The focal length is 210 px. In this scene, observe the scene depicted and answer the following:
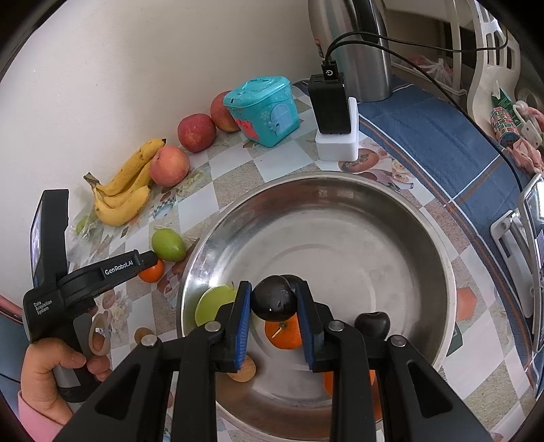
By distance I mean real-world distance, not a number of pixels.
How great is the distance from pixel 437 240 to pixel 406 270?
0.039 m

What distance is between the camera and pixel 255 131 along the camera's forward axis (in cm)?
26.7

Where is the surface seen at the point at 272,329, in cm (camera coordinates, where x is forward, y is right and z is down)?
(14.3, 0.1, 7.1)

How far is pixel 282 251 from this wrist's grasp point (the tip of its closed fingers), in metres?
0.079

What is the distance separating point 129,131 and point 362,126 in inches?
18.01

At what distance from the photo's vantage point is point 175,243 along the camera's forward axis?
233 mm

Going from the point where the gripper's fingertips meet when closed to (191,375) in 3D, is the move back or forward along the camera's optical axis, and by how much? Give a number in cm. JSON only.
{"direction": "back", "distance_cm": 7.9}

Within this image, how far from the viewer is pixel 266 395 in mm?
140

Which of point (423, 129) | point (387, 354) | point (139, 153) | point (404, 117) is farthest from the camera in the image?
point (139, 153)

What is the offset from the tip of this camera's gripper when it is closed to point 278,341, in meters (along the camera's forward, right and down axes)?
(0.011, 0.004, 0.044)

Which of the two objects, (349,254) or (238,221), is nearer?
(349,254)

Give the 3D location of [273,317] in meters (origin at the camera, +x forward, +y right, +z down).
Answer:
(0.109, 0.002, 0.046)

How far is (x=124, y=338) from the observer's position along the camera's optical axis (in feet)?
0.735

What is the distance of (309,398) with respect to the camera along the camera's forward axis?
0.130 metres

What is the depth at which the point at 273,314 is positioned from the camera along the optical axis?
4.26 inches

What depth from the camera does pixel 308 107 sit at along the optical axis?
0.314 meters

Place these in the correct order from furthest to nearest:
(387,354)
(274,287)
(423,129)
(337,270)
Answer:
(423,129) > (337,270) > (274,287) > (387,354)

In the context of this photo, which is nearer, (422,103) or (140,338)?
(140,338)

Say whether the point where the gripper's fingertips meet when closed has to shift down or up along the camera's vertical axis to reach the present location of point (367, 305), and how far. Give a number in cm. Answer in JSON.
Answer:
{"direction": "down", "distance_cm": 2.3}

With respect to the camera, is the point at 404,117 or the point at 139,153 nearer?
the point at 404,117

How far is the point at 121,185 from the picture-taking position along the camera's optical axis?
1.139 ft

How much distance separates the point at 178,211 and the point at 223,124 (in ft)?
0.572

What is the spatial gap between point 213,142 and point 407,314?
39.7cm

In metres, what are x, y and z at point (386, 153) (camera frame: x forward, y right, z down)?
(0.215, 0.143, -0.100)

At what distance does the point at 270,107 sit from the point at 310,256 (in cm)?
19.3

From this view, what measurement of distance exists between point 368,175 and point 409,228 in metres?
0.091

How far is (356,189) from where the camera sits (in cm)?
17.6
